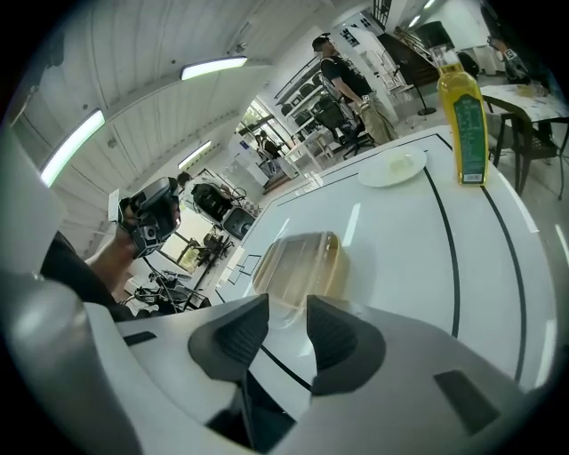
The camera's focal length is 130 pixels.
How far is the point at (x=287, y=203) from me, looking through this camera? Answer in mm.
554 millimetres
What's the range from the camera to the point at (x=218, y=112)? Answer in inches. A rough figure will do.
114 inches
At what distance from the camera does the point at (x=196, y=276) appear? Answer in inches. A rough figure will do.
167 inches
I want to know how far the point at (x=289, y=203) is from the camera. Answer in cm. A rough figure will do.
54 centimetres
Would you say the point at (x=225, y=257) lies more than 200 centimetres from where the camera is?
yep
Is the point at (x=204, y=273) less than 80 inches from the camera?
nope
